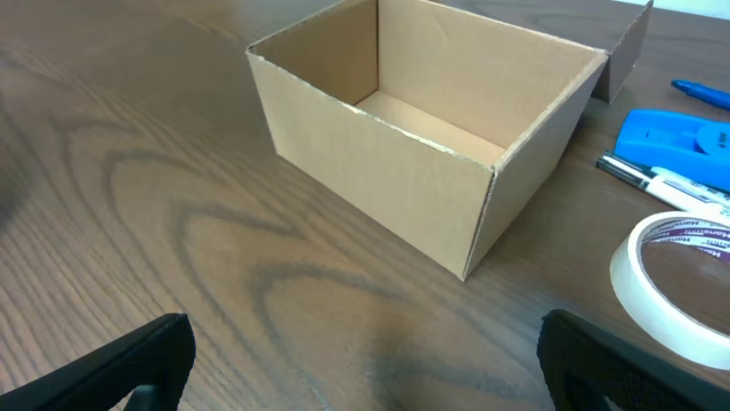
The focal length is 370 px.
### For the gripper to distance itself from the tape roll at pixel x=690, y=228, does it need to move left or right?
Left.

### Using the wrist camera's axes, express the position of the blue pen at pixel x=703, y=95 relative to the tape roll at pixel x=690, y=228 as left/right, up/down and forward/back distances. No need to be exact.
10 cm to the right; 12 cm up; 10 cm forward.

